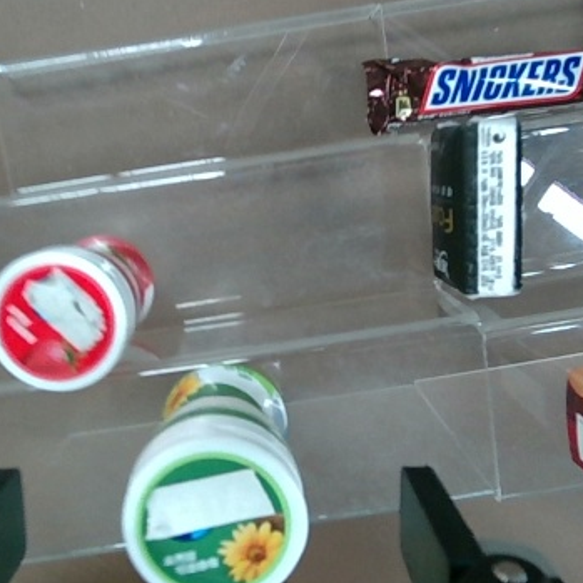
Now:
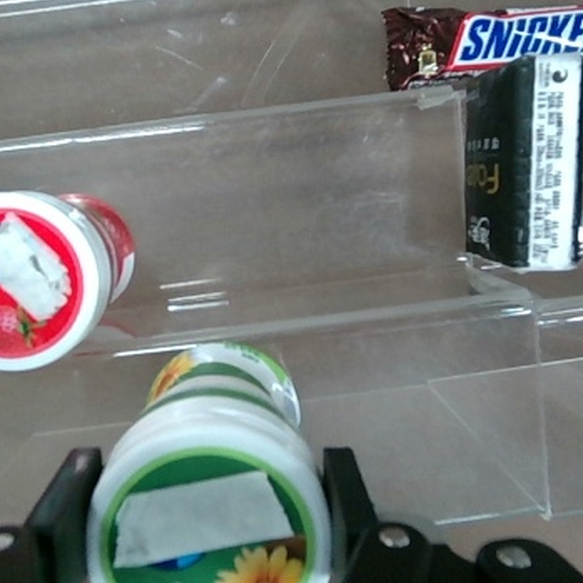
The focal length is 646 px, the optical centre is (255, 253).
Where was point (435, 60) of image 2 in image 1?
[409, 105]
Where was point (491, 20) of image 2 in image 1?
[457, 70]
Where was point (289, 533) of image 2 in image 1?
[272, 513]
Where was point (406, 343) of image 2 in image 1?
[377, 359]
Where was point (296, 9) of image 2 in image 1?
[288, 57]
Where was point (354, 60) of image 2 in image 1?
[341, 101]
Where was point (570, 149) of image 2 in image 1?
[509, 197]
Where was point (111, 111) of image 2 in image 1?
[128, 152]
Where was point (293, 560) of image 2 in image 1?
[275, 532]
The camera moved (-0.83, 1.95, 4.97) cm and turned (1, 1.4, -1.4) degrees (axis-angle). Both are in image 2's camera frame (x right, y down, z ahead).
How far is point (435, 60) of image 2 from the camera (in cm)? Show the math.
Same point in image 1: (409, 105)
Lens distortion: small
Without the rotation = (409, 105) rotated by (-1, -1.4, 1.4) degrees = (395, 121)
Parallax in y = 121 - 60 = 61 px
Pixels from centre = 121 - 253 = -132 px
Depth = (focal length * move down - pixels from centre * move ahead) / parallax = (646 * 1.95 - (-132) * 4.97) / 61 = (1259.7 - (-656.04)) / 61 = 1915.74 / 61 = 31.4 cm
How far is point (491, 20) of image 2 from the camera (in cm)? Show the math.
Same point in image 1: (457, 70)
Lens distortion: small
Without the rotation = (457, 70) rotated by (-1, -1.4, 1.4) degrees = (443, 88)
Parallax in y = 88 - 20 = 68 px
Pixels from centre = 88 - 253 = -165 px
Depth = (focal length * move down - pixels from centre * move ahead) / parallax = (646 * 1.95 - (-165) * 4.97) / 68 = (1259.7 - (-820.05)) / 68 = 2079.75 / 68 = 30.6 cm
